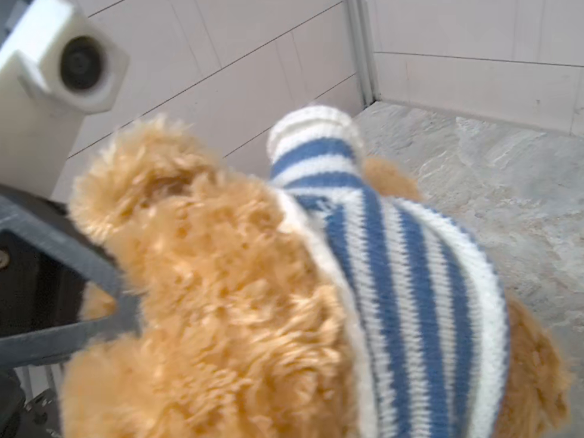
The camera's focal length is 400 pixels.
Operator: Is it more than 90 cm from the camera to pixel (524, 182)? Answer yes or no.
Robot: No
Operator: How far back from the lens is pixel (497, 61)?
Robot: ~65.1 cm
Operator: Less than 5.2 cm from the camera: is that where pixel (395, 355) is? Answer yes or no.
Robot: No
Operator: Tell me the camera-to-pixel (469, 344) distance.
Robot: ~11.5 cm
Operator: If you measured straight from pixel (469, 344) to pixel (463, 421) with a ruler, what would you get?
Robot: ~2.2 cm
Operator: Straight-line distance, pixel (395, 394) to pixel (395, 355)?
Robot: ~1.0 cm
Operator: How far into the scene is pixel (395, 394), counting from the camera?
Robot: ~10.5 cm
